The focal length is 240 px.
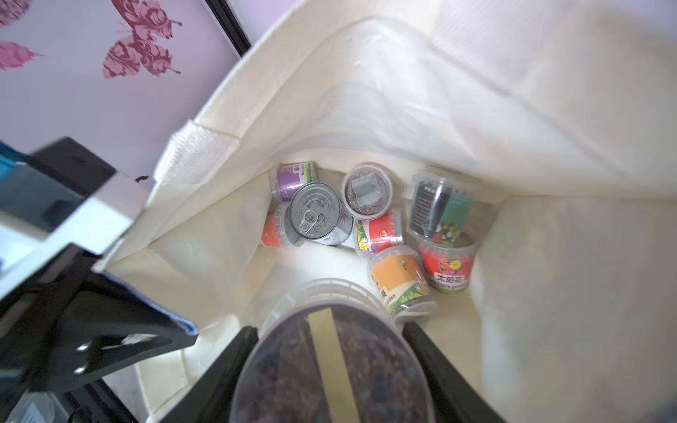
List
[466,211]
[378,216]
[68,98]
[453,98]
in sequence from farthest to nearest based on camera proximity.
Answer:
[68,98]
[378,216]
[466,211]
[453,98]

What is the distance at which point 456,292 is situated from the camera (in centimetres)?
26.9

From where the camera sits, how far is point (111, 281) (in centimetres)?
16.0

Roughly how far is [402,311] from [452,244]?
0.088m

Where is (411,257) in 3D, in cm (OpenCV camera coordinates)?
(9.6, 5.8, 28.6)

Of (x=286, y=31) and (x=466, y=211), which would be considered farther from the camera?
(x=466, y=211)

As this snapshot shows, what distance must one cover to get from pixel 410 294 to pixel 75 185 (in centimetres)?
27.1

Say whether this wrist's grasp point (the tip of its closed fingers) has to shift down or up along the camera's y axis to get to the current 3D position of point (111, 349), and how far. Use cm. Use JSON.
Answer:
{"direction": "down", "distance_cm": 4.4}

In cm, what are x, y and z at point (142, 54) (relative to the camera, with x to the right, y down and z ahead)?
(-38.7, -28.8, 48.3)

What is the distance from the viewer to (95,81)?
433 millimetres

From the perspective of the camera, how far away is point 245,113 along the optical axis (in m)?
0.129

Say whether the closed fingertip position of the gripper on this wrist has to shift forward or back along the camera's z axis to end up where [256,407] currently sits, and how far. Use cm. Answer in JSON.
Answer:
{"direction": "back", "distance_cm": 2.6}

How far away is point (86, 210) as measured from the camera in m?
0.112

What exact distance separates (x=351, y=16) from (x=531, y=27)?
0.238 feet

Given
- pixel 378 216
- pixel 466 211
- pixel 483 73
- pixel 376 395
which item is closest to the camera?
pixel 376 395

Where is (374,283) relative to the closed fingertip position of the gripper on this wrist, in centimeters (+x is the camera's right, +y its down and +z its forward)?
(5.1, 3.8, 19.6)

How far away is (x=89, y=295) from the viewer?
14.9 centimetres

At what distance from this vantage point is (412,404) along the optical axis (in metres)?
0.068

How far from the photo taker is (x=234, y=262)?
24.4 cm

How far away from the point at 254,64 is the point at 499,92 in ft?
0.356

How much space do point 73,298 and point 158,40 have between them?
559mm

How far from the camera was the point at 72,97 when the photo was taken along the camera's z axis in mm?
414

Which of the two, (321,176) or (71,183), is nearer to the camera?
(71,183)

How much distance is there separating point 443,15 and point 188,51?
2.161 ft

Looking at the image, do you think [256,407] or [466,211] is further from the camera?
[466,211]

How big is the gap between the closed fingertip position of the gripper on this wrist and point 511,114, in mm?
117

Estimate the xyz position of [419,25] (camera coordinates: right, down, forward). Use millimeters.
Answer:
(37, -71, 100)
